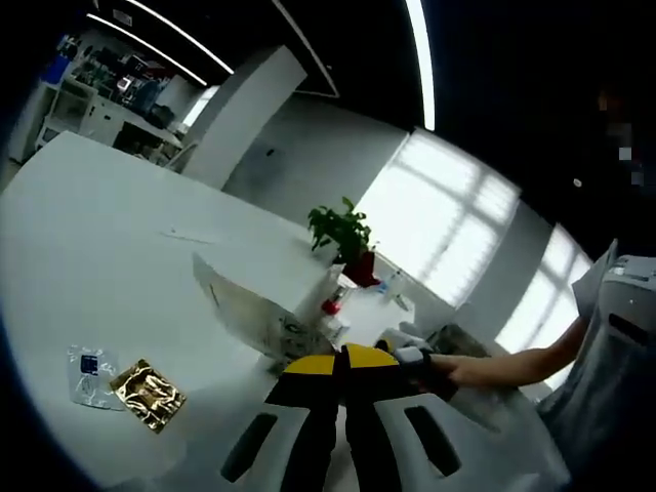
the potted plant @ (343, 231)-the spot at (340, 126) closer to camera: the potted plant @ (343, 231)
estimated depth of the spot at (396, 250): 2.6 m
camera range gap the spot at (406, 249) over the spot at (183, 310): 2.3 m
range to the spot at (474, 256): 2.2 m
